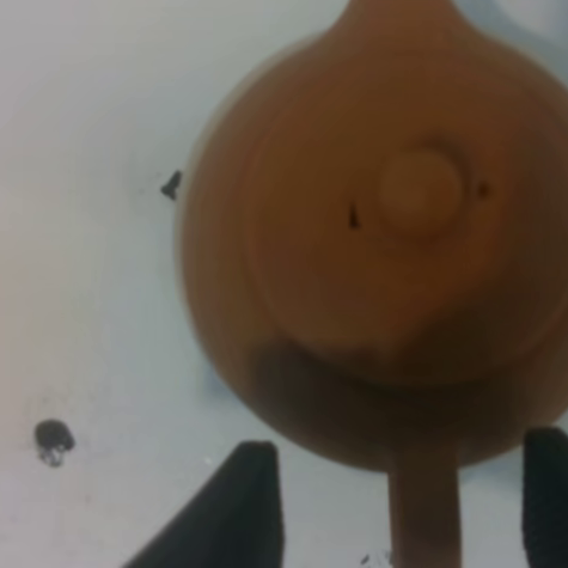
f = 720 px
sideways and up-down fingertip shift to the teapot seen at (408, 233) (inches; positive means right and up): [0.2, 0.8]
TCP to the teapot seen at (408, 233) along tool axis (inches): 2.4
